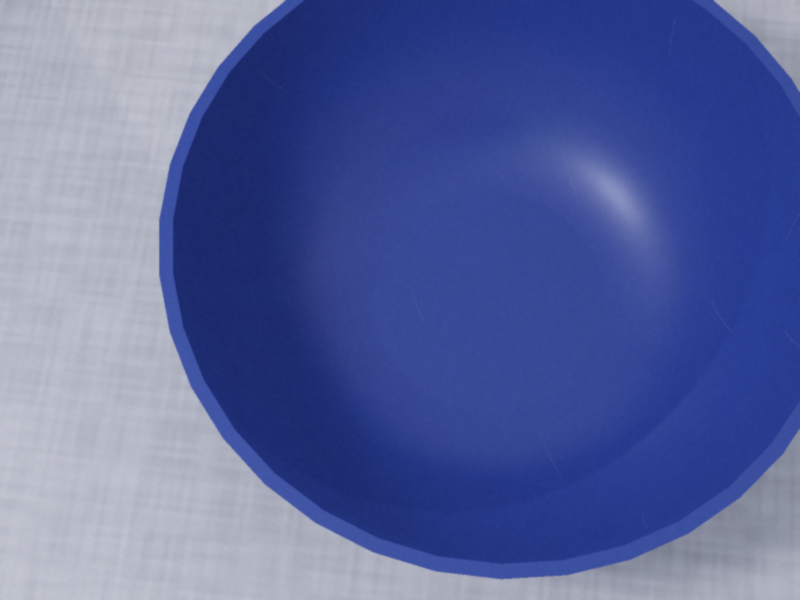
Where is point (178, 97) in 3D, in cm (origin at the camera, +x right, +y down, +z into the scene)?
(-6.1, -5.6, 33.5)

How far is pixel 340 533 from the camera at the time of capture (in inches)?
9.60

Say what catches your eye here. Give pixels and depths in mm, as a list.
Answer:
- bowl (493, 272): 314 mm

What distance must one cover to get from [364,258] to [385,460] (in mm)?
55

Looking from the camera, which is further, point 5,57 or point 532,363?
point 5,57

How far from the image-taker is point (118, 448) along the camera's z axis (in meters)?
0.305

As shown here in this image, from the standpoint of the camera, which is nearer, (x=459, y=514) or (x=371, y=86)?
(x=459, y=514)

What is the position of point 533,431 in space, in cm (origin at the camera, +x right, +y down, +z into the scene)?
(3.3, 3.2, 30.0)

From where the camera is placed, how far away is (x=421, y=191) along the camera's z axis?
320 millimetres

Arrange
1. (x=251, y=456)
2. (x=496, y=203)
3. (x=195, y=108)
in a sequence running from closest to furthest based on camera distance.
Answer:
(x=251, y=456)
(x=195, y=108)
(x=496, y=203)

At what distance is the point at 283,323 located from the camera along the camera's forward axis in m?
0.298

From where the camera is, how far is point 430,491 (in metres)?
0.283

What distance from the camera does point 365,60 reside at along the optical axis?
304 mm

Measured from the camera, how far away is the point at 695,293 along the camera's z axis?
0.301 m

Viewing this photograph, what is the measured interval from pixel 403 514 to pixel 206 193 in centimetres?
8.6

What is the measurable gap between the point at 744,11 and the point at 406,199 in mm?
111

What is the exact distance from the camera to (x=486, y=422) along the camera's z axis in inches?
11.85

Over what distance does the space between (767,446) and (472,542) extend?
0.065 metres
